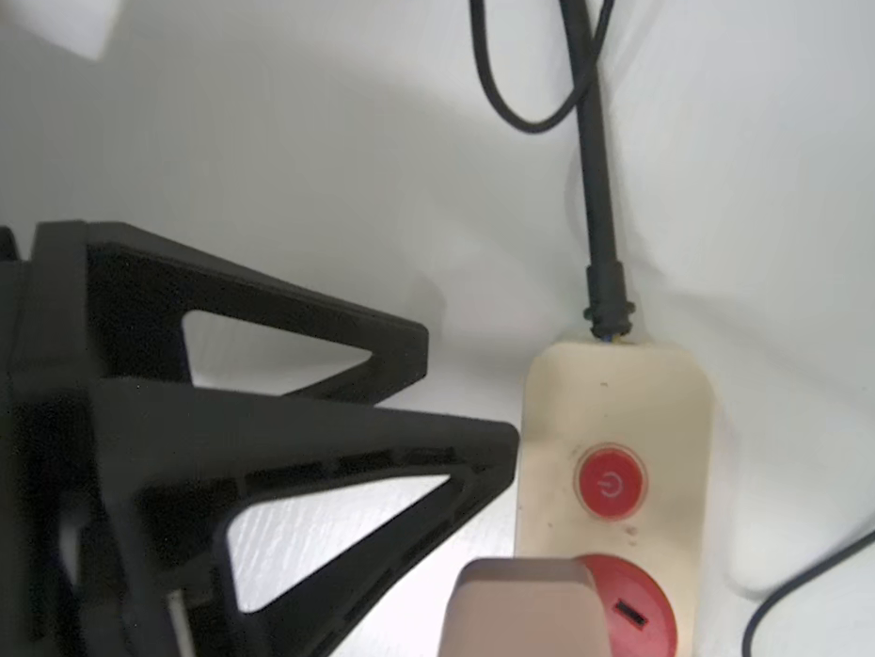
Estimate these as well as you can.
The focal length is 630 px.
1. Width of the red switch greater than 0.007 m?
yes
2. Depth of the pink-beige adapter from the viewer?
around 0.084 m
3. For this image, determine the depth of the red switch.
around 0.158 m
